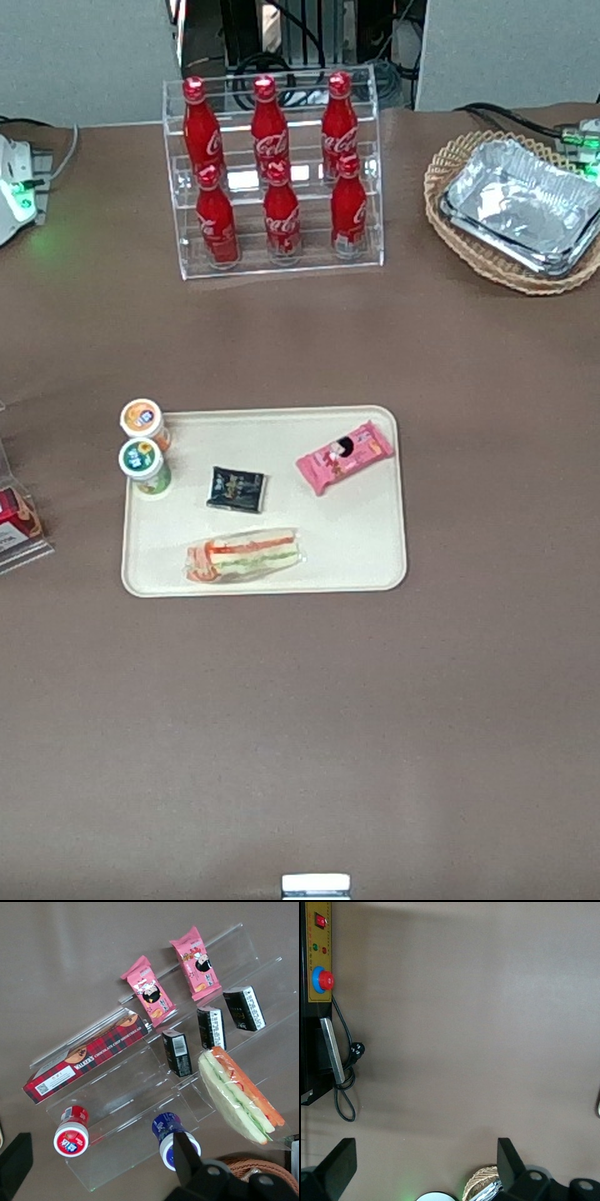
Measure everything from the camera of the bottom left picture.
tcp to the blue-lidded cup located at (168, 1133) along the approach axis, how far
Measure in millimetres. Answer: 183 mm
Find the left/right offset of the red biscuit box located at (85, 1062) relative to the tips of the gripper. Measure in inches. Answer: Left by 2.0 in
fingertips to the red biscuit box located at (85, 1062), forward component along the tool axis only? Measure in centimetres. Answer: 26.2 cm
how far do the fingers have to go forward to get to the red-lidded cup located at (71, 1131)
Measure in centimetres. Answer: 20.9 cm
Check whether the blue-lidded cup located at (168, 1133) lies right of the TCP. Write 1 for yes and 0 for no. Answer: 1
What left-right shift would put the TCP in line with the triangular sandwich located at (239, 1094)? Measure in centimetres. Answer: Right by 17.9 cm
